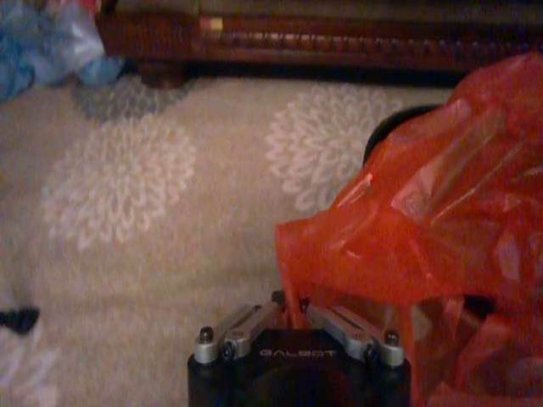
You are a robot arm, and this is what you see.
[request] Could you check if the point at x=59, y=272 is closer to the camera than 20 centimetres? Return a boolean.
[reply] False
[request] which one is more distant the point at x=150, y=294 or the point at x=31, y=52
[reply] The point at x=31, y=52
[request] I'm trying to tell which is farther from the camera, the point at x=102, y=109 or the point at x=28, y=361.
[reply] The point at x=102, y=109
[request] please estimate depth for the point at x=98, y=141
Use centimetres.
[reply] Around 67.1 centimetres
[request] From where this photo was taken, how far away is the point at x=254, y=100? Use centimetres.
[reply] Around 77.3 centimetres
